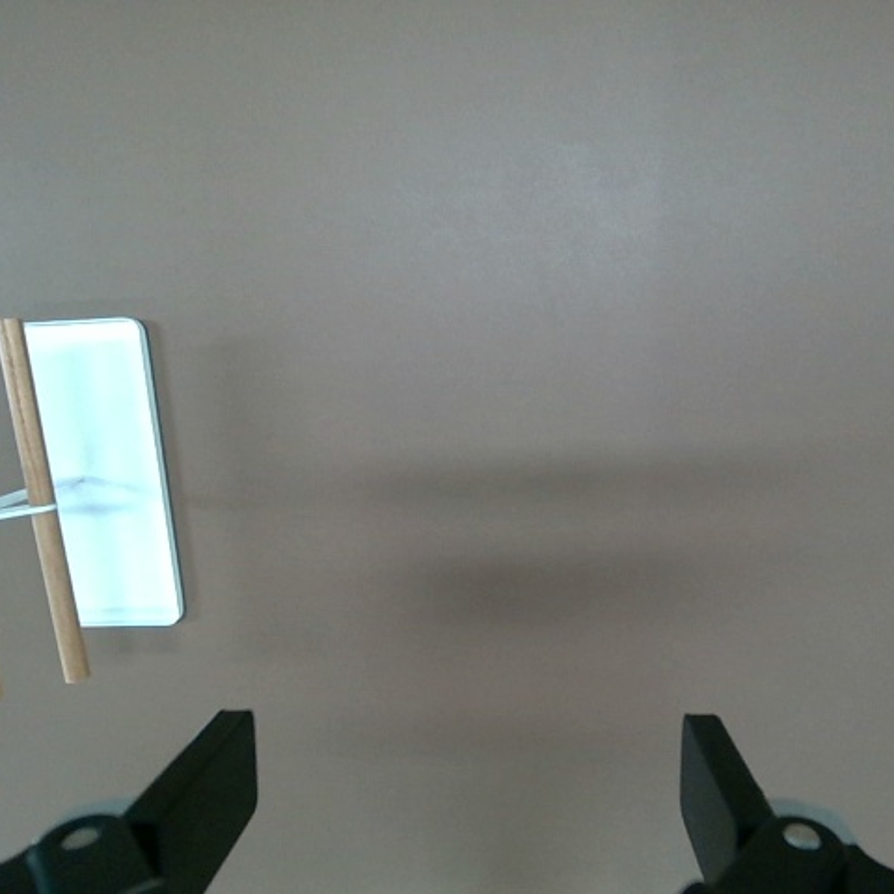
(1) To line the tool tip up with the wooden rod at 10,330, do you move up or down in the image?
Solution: I'd say up.
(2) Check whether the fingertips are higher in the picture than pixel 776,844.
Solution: Yes.
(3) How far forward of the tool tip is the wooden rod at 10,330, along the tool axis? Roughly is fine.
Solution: The wooden rod at 10,330 is 272 mm ahead.
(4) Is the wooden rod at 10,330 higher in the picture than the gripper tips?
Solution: Yes.
